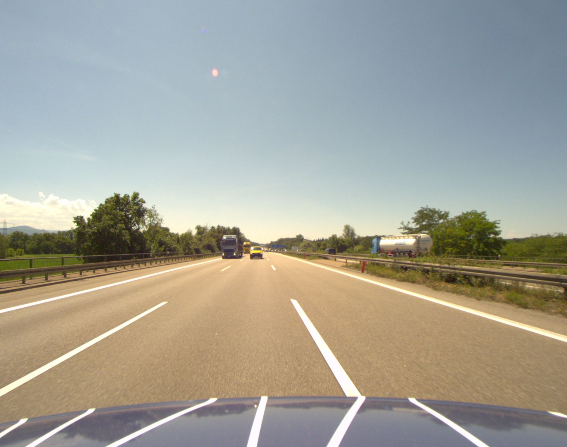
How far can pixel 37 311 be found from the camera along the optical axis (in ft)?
24.5

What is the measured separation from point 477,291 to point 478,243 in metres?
40.4

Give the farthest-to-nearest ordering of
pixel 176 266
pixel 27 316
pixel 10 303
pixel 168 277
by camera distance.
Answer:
pixel 176 266, pixel 168 277, pixel 10 303, pixel 27 316

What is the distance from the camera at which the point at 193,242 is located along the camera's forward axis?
63.7 meters

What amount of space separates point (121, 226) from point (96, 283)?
914 inches

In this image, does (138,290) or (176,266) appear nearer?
(138,290)

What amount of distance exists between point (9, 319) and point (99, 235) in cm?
3139

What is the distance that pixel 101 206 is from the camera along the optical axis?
3576 cm

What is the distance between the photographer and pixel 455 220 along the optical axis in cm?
5010

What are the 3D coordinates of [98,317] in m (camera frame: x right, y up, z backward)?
(-4.67, -2.37, -6.74)

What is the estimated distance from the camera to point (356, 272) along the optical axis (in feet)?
58.0

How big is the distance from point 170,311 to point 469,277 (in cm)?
1091

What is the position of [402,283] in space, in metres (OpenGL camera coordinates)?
(5.13, -2.68, -12.75)

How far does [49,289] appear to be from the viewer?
465 inches

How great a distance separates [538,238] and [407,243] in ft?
152

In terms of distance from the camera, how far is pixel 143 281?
1438cm

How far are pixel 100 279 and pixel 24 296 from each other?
5.84 meters

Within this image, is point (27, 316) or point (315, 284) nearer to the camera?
point (27, 316)

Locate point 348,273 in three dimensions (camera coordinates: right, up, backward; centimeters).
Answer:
(376, -302, -1694)

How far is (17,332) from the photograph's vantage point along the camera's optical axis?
17.9ft

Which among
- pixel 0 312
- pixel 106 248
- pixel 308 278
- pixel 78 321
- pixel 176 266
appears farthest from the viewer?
pixel 106 248

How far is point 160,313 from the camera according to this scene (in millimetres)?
7218

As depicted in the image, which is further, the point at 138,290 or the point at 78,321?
the point at 138,290
